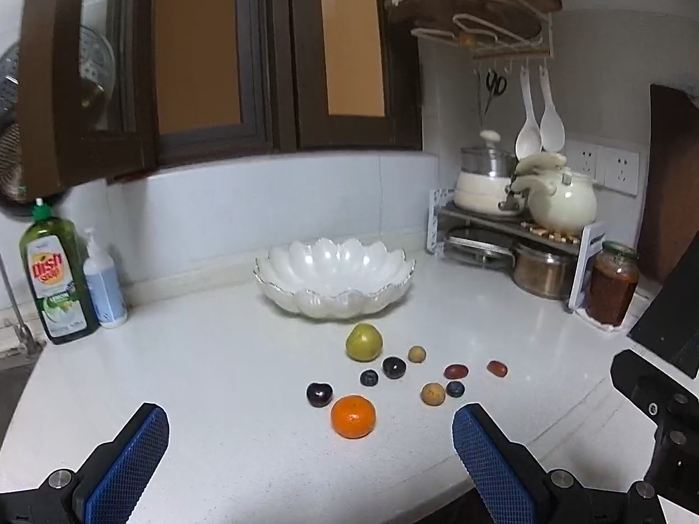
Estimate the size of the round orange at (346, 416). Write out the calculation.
True size ≈ 4.4 cm
Edge pixels: (330, 416), (375, 416)
Apparent size = 375 - 330 = 45 px
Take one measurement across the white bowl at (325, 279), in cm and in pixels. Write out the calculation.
True size ≈ 26.5 cm
Edge pixels: (257, 278), (410, 278)
Apparent size = 410 - 257 = 153 px
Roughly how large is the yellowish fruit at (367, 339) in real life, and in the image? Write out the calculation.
True size ≈ 4.7 cm
Edge pixels: (354, 359), (375, 328)
Apparent size = sqrt((375 - 354)^2 + (359 - 328)^2) = 37 px
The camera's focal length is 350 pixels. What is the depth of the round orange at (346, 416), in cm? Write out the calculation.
Depth = focal length * true size / apparent size = 350 * 4.4 / 45 = 34.2 cm
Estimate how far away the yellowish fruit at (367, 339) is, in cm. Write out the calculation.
Depth = focal length * true size / apparent size = 350 * 4.7 / 37 = 44.5 cm
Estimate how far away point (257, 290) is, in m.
0.668
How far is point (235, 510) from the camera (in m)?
0.251
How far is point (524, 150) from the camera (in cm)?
57.5
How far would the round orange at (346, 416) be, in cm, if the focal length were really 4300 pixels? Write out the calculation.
Depth = focal length * true size / apparent size = 4300 * 4.4 / 45 = 420.4 cm
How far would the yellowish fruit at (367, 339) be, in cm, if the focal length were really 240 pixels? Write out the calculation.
Depth = focal length * true size / apparent size = 240 * 4.7 / 37 = 30.5 cm
